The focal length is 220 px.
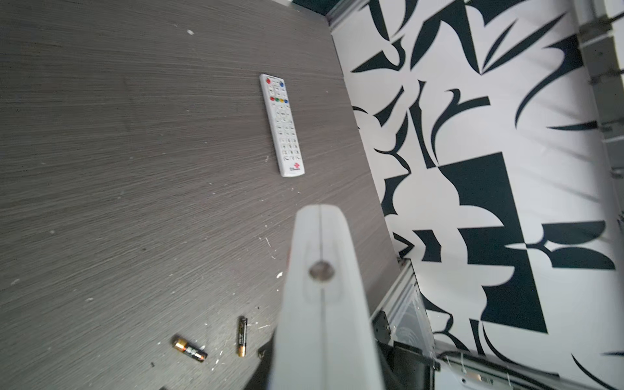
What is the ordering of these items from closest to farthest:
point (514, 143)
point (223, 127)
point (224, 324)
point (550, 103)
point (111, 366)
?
point (111, 366) < point (224, 324) < point (223, 127) < point (550, 103) < point (514, 143)

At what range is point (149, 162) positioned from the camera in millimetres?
273

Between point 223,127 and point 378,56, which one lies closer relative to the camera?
point 223,127

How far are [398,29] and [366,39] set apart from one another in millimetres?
92

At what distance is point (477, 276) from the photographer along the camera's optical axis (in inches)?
23.20

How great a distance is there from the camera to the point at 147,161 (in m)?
0.272

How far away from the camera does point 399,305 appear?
2.015ft

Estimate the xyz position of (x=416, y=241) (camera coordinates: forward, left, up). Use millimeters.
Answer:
(677, -300, -159)

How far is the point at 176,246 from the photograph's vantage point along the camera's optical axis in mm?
278

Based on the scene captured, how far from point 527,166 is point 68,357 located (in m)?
0.754

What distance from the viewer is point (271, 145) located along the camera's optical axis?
0.409m

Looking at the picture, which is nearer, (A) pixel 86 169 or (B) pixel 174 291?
(A) pixel 86 169

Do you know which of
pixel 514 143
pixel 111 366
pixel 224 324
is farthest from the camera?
pixel 514 143

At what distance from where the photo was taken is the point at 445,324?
0.690 meters

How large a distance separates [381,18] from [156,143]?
0.603 metres

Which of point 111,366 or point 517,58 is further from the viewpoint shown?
point 517,58

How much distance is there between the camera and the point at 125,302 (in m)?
0.238

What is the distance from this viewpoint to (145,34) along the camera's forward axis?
29.4 cm

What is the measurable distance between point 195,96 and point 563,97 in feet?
2.140

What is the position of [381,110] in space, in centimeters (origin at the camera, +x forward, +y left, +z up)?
(64.2, -18.1, 20.8)

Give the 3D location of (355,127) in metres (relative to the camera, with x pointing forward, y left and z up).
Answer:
(0.618, -0.100, 0.155)

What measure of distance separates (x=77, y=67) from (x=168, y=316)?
28.3 cm

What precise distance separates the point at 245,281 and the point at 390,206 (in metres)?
0.511
